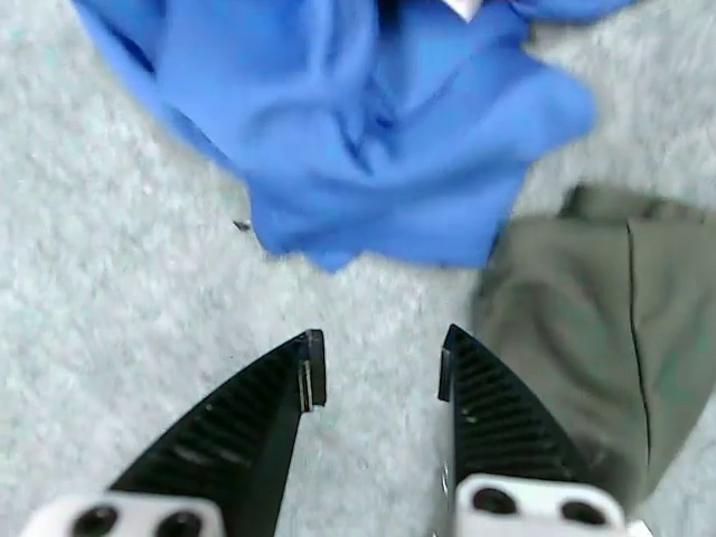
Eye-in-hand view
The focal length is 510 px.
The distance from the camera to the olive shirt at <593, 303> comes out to 0.205 m.
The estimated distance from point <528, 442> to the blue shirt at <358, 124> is 0.079 m.
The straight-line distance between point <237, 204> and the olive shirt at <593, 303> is 0.147 m.
